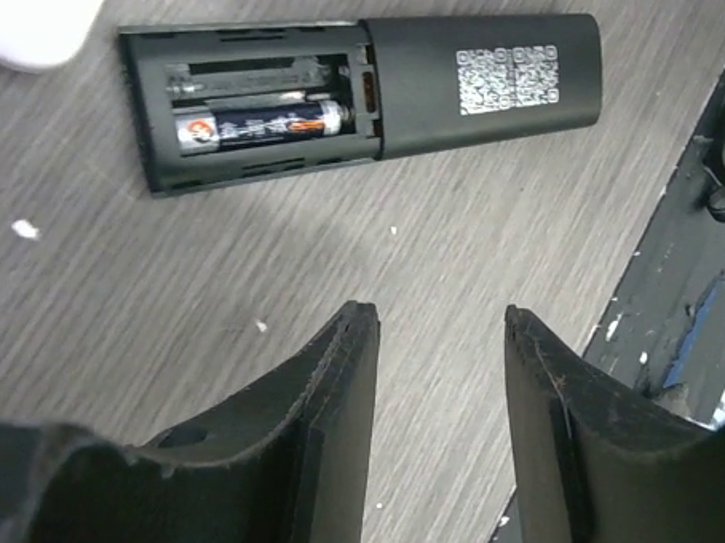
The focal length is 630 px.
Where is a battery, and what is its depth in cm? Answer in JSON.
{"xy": [230, 128], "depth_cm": 15.4}
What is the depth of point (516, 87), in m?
0.199
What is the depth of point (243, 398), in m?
0.087
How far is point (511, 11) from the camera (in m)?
0.213
